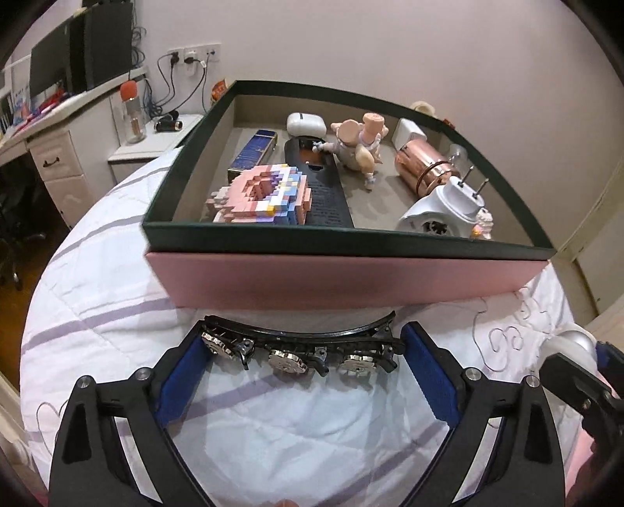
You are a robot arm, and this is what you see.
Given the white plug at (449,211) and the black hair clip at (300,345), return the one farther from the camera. white plug
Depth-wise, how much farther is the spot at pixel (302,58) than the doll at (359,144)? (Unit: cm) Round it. 57
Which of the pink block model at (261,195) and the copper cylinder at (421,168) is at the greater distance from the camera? copper cylinder
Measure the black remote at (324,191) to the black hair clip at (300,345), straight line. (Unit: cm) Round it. 11
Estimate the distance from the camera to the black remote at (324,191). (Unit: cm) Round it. 16
